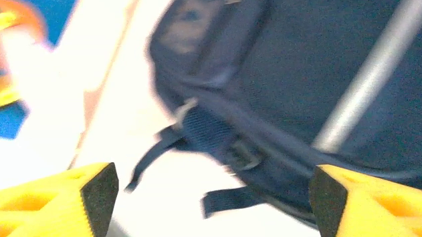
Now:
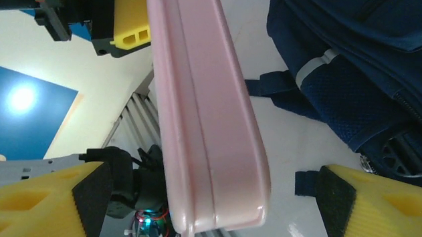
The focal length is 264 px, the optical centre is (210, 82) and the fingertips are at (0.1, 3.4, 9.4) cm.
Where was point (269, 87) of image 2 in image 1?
[167, 141]
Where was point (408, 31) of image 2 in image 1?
[211, 77]
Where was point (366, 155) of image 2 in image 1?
[229, 163]
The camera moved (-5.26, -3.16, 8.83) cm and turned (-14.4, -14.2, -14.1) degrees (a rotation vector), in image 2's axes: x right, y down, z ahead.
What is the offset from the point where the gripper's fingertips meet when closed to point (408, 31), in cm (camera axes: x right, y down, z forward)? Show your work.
Same point in image 1: (211, 77)
Lens distortion: small
Corrected for the turn = (211, 77) rotated by (14.4, 14.2, 14.1) degrees = (289, 17)
Shift in x = 289 - 408 = -119 px
Pixels from centre = 289 - 210 = 79 px
Depth = (focal length * move right - pixels from centre * move ahead) / shift = (264 * (-5.26) - 79 * 8.83) / (-119) = (-1388.64 - 697.57) / (-119) = -2086.21 / (-119) = 17.5 cm
Right of the camera ≈ 13.4 cm
Down from the camera ≈ -3.4 cm
Offset = (right, down, depth) - fingertips = (13.4, -3.4, 17.5) - (0.1, 3.4, 9.4) = (13.3, -6.8, 8.1) cm
Between the fingers? no
